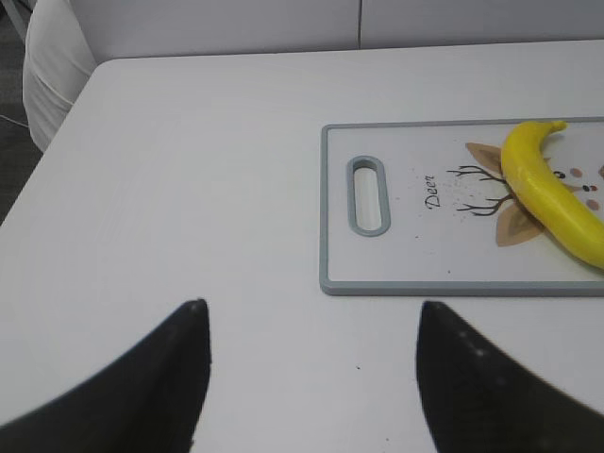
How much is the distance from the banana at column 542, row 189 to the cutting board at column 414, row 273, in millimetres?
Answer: Close to 139 mm.
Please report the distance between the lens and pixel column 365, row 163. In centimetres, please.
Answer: The camera is 49.8 cm from pixel column 365, row 163.
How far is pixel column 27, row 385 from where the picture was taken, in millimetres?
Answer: It's about 361 mm away.
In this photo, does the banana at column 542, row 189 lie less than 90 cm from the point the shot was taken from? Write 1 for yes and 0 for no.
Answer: 1
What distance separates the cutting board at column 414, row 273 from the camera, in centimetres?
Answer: The camera is 40.1 cm from the cutting board at column 414, row 273.
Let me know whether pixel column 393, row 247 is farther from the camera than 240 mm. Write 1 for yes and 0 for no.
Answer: 1
